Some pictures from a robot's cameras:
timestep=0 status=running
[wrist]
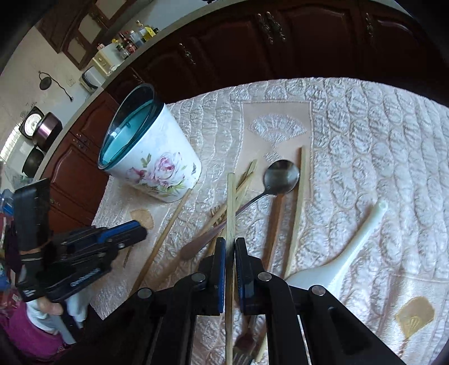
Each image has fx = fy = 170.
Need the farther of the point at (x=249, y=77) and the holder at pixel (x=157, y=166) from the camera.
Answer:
It would be the point at (x=249, y=77).
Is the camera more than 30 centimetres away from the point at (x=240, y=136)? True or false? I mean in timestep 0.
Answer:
false
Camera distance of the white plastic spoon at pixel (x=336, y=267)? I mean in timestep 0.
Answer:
The camera is 11.9 centimetres from the white plastic spoon at pixel (x=336, y=267).
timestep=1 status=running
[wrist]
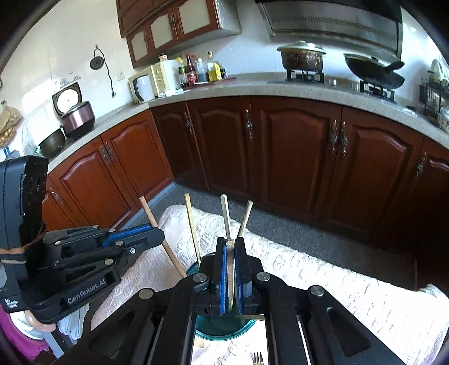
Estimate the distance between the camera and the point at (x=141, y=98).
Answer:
Roughly 102.3 centimetres.
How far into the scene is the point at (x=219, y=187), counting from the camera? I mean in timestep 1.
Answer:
The depth is 120.5 centimetres.
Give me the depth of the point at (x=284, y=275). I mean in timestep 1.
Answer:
The point at (x=284, y=275) sits about 28.3 centimetres away.
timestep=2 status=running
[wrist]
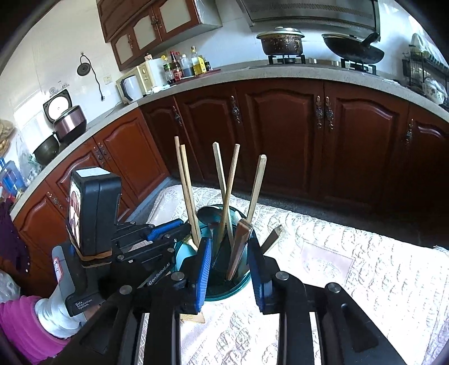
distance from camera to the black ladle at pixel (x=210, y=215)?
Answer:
23.0 centimetres.
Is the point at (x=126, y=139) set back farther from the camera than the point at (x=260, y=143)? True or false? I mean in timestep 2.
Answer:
true
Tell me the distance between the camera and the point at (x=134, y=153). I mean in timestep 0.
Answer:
Roughly 15.4 centimetres from the viewpoint.
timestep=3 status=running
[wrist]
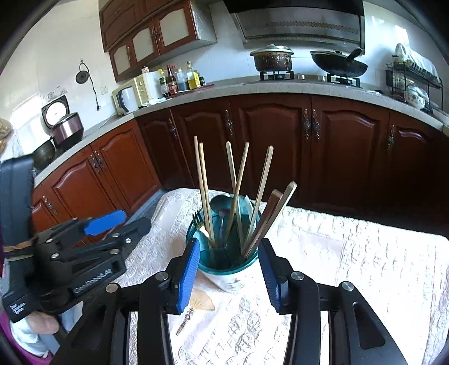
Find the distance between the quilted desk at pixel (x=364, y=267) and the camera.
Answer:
The camera is 23.7 centimetres from the quilted desk at pixel (x=364, y=267).
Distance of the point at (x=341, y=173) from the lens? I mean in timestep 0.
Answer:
The depth is 15.4 centimetres.
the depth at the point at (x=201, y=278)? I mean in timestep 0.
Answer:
Roughly 7.7 centimetres from the viewpoint.
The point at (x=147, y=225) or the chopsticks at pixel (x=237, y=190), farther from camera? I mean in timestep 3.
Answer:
The chopsticks at pixel (x=237, y=190) are deeper.
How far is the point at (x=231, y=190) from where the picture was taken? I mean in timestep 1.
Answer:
Approximately 116.2 centimetres.
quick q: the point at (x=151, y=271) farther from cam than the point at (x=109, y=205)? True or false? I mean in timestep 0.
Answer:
false
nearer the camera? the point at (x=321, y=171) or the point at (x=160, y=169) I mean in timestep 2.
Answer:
The nearer one is the point at (x=321, y=171).
